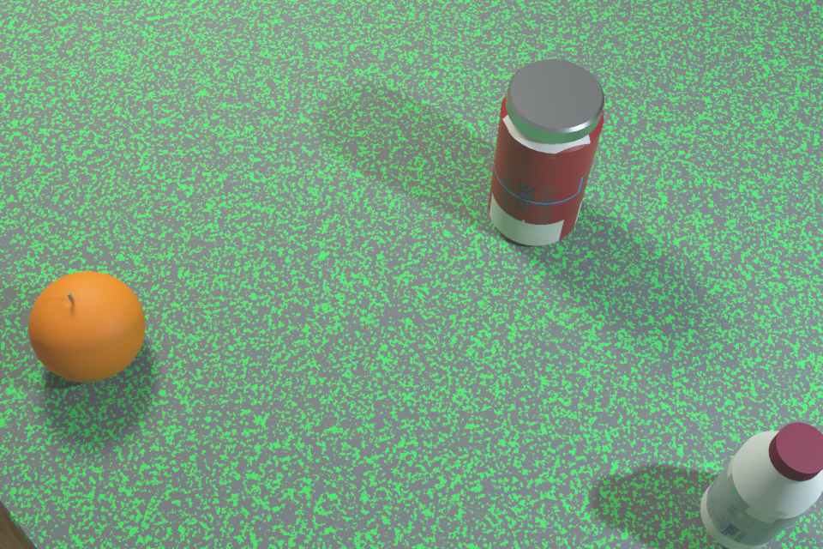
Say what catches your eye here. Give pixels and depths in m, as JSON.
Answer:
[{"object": "bottle", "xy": [765, 486], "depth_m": 0.556}]

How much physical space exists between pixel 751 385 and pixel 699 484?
8.8 cm

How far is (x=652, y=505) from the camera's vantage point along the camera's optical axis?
25.48 inches

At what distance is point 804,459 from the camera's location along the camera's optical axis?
536mm

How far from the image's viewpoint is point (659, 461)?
0.663 m

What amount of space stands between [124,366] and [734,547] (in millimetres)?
425

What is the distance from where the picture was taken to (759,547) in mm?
629

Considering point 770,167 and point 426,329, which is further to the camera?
point 770,167

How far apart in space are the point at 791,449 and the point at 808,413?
15.8 centimetres

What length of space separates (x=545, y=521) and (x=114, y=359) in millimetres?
308

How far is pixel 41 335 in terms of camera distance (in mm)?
641

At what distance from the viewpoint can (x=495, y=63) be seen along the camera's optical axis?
85.1 cm

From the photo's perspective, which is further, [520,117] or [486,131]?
[486,131]

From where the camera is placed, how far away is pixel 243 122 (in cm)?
81.4

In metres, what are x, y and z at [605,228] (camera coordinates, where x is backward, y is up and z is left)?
(-0.762, 0.036, -0.153)

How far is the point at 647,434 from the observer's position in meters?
0.673

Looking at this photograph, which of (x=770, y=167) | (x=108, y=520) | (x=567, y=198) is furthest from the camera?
(x=770, y=167)

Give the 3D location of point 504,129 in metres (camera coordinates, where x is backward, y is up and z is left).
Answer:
(-0.662, 0.099, -0.064)
